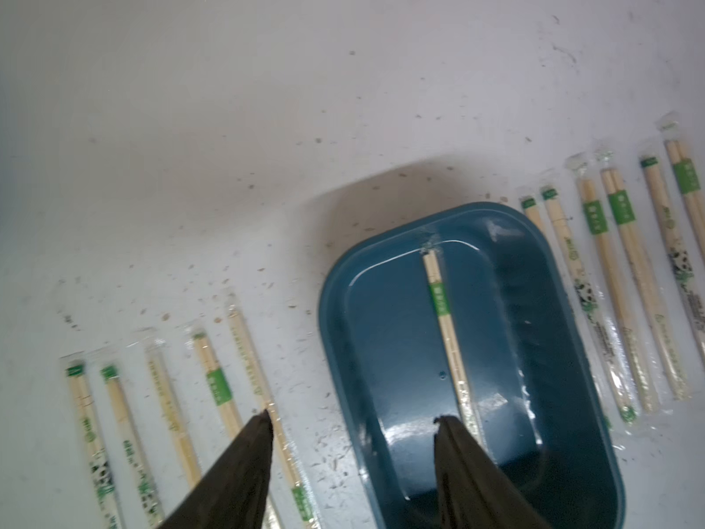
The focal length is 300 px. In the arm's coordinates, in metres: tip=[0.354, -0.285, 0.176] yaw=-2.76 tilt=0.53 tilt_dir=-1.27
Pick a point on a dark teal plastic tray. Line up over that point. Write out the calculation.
Dark teal plastic tray: at (515, 327)
Where the gripper would land: (346, 338)
Error right in the image ≈ 0.144 m
Error up in the image ≈ 0.008 m
Image right, in the arm's axes = (cos(yaw), sin(yaw)) = (cos(-2.76), sin(-2.76)) = (-0.928, -0.372)
Image up, in the arm's axes = (-sin(yaw), cos(yaw)) = (0.372, -0.928)
Move = error right * image right + error up * image up = 0.144 * (-0.928, -0.372) + 0.008 * (0.372, -0.928) = (-0.131, -0.061) m
New position = tip + move = (0.354, -0.285) + (-0.131, -0.061) = (0.223, -0.346) m
Length of the move = sqrt((-0.131)^2 + (-0.061)^2) = 0.145 m
Already lined up (within 0.02 m)? 0.145 >= 0.02, so no
